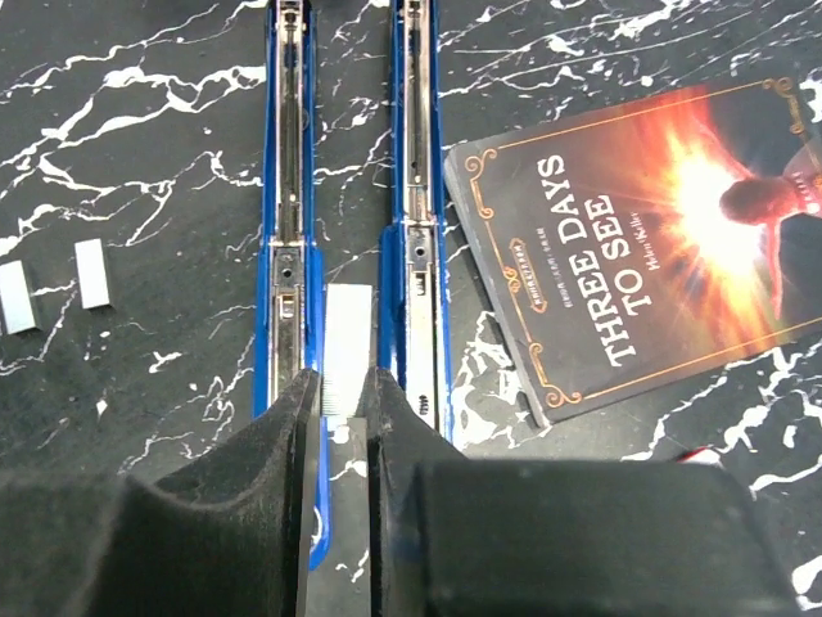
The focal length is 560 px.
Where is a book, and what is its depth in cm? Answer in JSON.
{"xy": [660, 215], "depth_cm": 29.0}
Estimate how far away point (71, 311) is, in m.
0.269
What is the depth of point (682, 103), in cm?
29.9
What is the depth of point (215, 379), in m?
0.265
